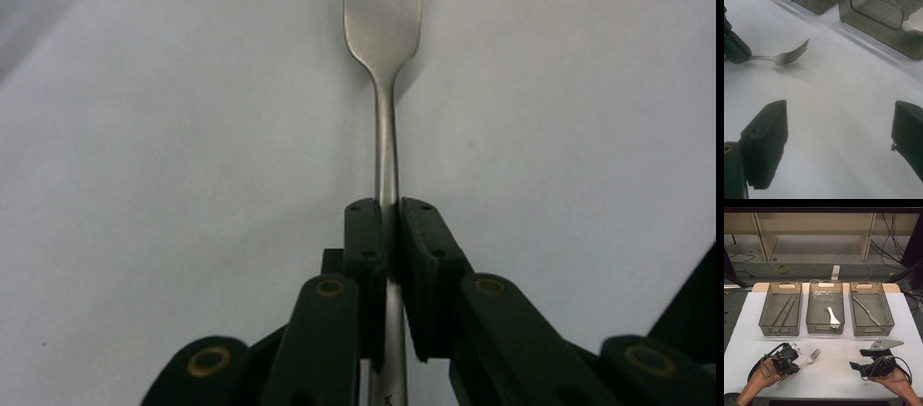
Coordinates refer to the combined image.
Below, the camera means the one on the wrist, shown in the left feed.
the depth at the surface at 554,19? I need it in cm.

12.7

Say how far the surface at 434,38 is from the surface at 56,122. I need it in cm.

12.5

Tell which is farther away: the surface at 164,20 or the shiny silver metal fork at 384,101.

surface at 164,20

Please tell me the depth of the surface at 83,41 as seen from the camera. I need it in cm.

11.6

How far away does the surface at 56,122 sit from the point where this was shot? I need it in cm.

11.4

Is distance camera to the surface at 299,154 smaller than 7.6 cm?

nope

